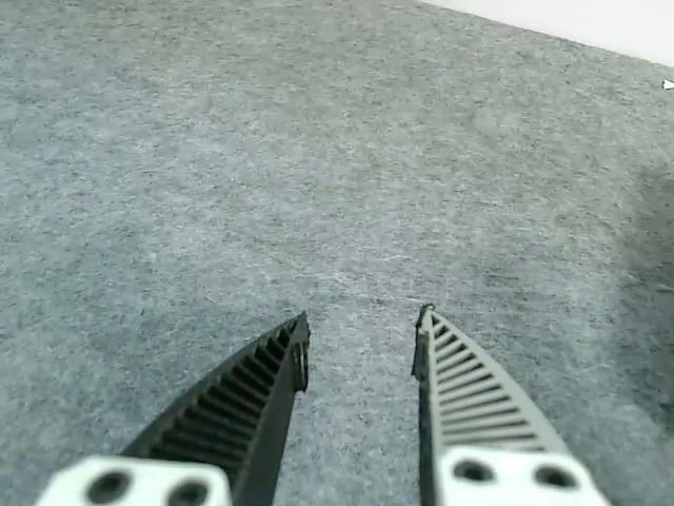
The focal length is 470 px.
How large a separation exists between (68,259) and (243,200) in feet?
0.293

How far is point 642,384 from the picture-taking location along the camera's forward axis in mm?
205

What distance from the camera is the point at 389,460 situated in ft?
0.593

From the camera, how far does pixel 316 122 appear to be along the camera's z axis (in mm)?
303

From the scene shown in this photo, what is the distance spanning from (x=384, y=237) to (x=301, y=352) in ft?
0.442

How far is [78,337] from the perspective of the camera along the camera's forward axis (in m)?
0.205

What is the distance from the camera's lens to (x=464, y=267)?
0.782ft

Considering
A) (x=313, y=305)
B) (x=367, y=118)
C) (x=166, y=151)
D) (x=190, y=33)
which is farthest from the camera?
(x=190, y=33)

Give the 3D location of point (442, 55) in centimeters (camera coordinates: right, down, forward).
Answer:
(8.0, -14.7, 35.9)

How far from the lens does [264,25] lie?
37.2 cm

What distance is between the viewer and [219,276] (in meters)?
0.228

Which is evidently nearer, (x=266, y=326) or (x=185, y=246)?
(x=266, y=326)

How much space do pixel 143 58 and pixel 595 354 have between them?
33.4 cm

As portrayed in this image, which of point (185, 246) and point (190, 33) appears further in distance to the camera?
point (190, 33)

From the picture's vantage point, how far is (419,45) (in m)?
0.366

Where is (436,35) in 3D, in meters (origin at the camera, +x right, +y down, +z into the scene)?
(0.079, -0.170, 0.377)

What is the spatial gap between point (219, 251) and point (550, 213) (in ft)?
0.592

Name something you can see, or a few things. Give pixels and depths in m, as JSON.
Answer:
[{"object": "grey carpet", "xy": [212, 158], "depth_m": 0.278}]
